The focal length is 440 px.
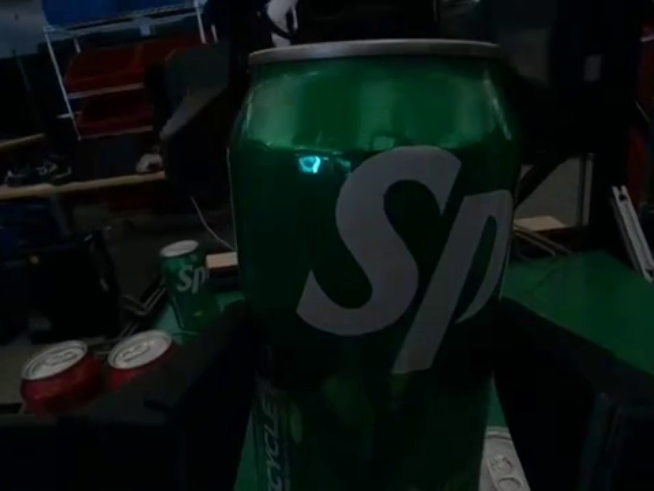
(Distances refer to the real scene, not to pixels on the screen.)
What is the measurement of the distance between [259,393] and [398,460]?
34 millimetres

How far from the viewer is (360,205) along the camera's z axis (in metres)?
0.08

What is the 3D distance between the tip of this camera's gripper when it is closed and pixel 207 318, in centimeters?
56.5

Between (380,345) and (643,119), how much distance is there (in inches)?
70.52

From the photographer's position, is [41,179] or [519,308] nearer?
[519,308]

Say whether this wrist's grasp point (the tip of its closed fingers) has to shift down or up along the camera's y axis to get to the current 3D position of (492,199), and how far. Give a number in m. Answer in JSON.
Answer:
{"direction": "up", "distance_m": 0.029}

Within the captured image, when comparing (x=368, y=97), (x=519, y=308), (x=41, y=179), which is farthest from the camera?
(x=41, y=179)

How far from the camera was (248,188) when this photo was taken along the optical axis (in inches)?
3.45

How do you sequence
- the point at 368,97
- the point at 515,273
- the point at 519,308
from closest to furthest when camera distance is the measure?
the point at 368,97
the point at 519,308
the point at 515,273

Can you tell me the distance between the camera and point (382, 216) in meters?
0.08

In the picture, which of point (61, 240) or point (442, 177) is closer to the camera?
point (442, 177)

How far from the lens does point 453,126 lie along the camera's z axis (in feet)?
0.25

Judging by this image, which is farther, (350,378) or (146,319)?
(146,319)

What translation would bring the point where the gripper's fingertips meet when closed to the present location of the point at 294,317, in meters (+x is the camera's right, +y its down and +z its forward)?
(-0.015, -0.006, -0.022)

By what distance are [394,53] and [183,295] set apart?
58.7 centimetres

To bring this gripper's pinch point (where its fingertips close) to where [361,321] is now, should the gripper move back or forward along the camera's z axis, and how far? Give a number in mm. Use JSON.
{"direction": "back", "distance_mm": 25}

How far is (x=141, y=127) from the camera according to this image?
136.81 inches

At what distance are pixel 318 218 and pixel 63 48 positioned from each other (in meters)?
4.15

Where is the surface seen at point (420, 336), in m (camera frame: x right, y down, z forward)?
(0.018, 0.018, 0.086)

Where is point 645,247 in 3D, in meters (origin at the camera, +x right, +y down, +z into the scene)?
(0.457, 0.003, 0.634)

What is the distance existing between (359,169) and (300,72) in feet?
0.07

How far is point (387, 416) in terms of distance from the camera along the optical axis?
90mm

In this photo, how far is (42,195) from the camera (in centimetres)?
256.0

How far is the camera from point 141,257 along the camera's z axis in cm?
321.4

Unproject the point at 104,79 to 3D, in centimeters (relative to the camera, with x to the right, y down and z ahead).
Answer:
(-172.1, -127.9, 336.9)

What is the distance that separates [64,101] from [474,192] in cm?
416.2

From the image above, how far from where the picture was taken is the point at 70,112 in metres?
3.51
